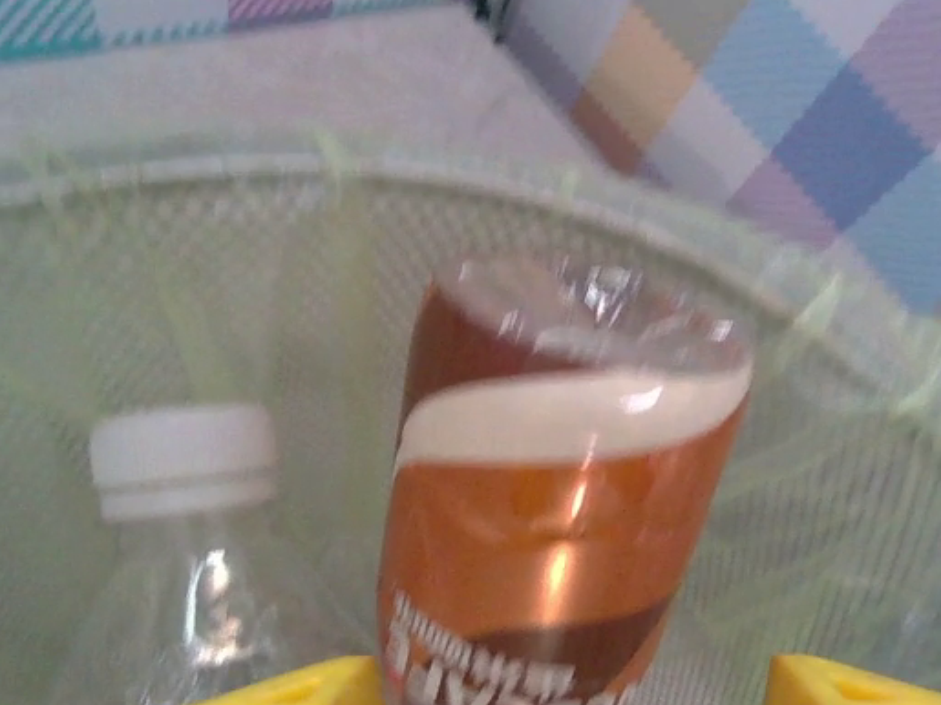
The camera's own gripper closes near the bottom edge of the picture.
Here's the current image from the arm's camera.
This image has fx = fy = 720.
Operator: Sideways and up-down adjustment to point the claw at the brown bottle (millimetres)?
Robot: 0 millimetres right, 33 millimetres up
